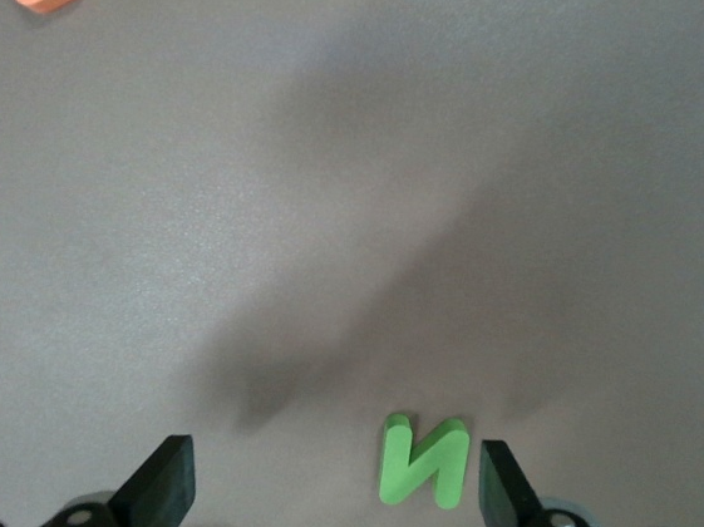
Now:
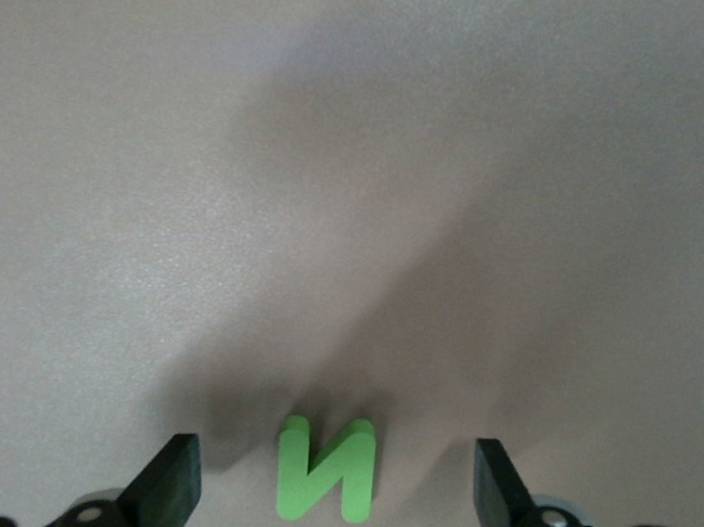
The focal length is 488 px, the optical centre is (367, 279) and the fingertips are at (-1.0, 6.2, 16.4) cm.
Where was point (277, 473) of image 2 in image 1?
[381, 463]
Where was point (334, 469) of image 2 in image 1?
[432, 461]
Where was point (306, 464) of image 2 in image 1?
[408, 456]
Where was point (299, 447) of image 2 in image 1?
[403, 441]
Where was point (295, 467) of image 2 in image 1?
[398, 458]
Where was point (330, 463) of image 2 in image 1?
[429, 456]
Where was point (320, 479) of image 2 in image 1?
[419, 470]
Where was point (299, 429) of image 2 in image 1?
[404, 426]
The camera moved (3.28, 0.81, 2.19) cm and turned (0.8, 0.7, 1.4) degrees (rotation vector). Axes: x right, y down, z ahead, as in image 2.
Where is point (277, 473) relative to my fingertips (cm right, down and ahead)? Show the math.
Match in image 1: (381, 463)
Lens distortion: small
With the camera's turn undone = (381, 463) rotated by (-0.8, -0.7, -1.4) degrees = (380, 470)
Parallax in x = 380 - 277 = 103 px
Pixels from centre = 380 - 367 = 13 px
Depth = (focal length × move right - pixels from centre × move ahead) / parallax = (488 × 3.28 - 13 × 2.19) / 103 = (1600.64 - 28.47) / 103 = 1572.17 / 103 = 15.3 cm
Right of the camera = (x - centre x) × depth / focal length = (277 - 367) × 15.3 / 488 = -2.8 cm
Down from the camera = (y - centre y) × depth / focal length = (473 - 279) × 15.3 / 488 = 6.1 cm
From the fingertips = (right, down, depth) - fingertips = (-2.8, 6.1, 15.3) - (-1.0, 6.2, 16.4) = (-1.8, -0.1, -1.1) cm
Between the fingers? yes
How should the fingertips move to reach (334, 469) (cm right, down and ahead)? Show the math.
Match in image 1: (432, 461)
Lens distortion: small
With the camera's turn undone = (432, 461) rotated by (-0.8, -0.7, -1.4) degrees = (431, 467)
Parallax in x = 431 - 334 = 97 px
Pixels from centre = 431 - 367 = 64 px
Depth = (focal length × move right - pixels from centre × move ahead) / parallax = (488 × 3.28 - 64 × 2.19) / 97 = (1600.64 - 140.16) / 97 = 1460.48 / 97 = 15.1 cm
Right of the camera = (x - centre x) × depth / focal length = (334 - 367) × 15.1 / 488 = -1.0 cm
Down from the camera = (y - centre y) × depth / focal length = (469 - 279) × 15.1 / 488 = 5.9 cm
From the fingertips = (right, down, depth) - fingertips = (-1.0, 5.9, 15.1) - (-1.0, 6.2, 16.4) = (0.0, -0.3, -1.3) cm
Between the fingers? yes
